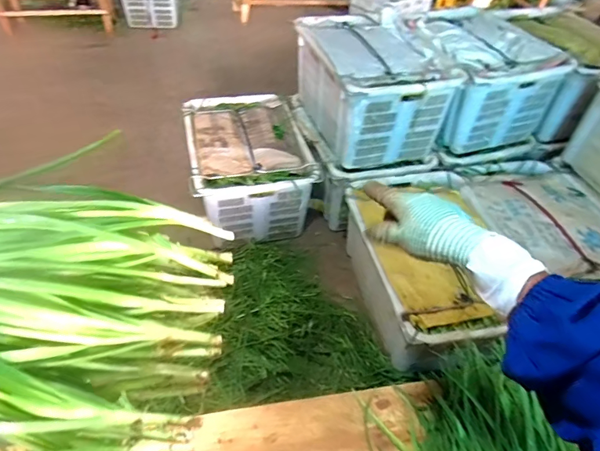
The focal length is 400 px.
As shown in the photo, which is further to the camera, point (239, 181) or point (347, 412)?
point (239, 181)

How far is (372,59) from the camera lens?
1538mm

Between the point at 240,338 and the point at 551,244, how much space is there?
1206 mm

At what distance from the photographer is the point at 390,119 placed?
150.8 cm

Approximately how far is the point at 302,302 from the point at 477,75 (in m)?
1.07

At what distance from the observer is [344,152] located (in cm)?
163.2

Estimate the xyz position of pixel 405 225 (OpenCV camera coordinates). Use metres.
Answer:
(0.113, 0.000, 0.433)

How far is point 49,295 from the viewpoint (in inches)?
10.08

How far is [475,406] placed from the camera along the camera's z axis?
68.4 centimetres

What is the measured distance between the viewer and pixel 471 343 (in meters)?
0.83

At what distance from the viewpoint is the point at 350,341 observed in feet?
4.81

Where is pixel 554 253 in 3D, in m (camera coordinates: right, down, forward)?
(0.954, 0.107, 1.516)

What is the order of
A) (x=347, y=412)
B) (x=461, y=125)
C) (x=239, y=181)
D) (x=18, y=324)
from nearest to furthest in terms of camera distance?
(x=18, y=324) → (x=347, y=412) → (x=239, y=181) → (x=461, y=125)

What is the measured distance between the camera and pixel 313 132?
5.980ft

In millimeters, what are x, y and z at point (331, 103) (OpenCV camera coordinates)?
(125, -488, 1628)

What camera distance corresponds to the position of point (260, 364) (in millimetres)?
1307

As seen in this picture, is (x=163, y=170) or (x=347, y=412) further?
(x=163, y=170)

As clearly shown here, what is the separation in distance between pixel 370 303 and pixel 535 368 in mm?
1268

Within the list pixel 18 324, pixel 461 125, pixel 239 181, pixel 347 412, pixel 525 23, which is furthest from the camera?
pixel 525 23

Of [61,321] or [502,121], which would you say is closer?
[61,321]

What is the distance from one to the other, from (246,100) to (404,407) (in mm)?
1630

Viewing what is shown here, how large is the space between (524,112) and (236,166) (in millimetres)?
1248

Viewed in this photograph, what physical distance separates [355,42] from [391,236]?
55.24 inches
